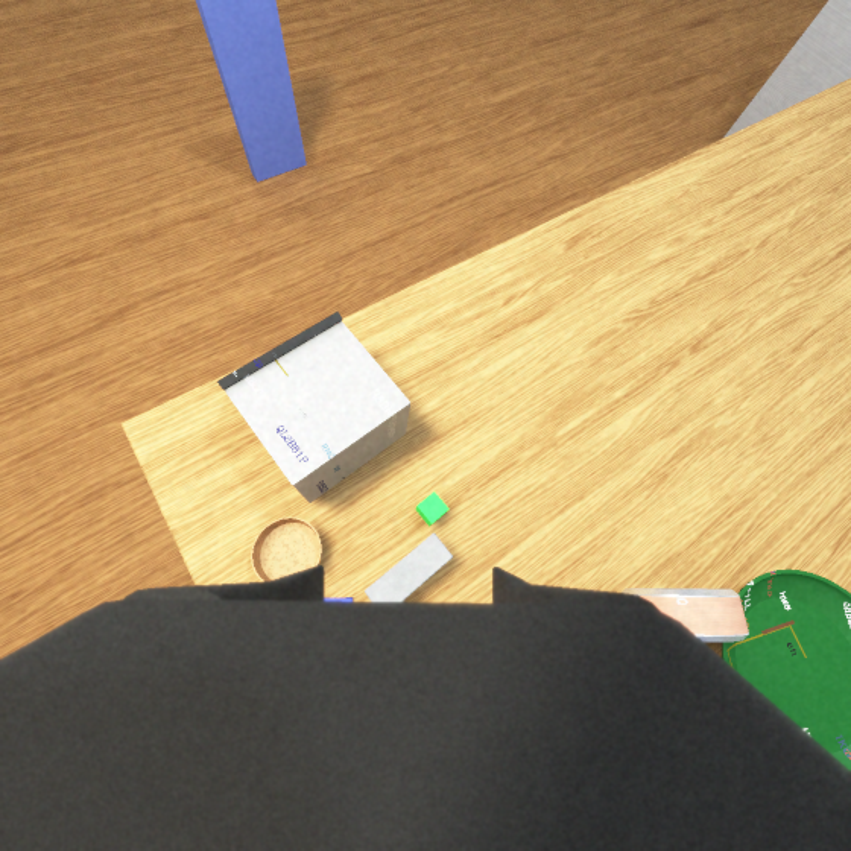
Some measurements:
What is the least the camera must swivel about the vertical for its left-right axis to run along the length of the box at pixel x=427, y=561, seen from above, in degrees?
39

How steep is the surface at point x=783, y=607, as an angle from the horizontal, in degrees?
0

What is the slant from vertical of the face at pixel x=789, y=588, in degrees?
60

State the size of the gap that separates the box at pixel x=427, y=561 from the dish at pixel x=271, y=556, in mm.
45

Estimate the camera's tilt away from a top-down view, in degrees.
21

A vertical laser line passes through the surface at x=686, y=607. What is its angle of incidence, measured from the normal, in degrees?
29

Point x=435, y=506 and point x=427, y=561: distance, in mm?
49

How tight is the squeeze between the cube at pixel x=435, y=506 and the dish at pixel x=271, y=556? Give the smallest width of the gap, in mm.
88

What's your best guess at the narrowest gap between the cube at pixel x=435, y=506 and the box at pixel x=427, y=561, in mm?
9

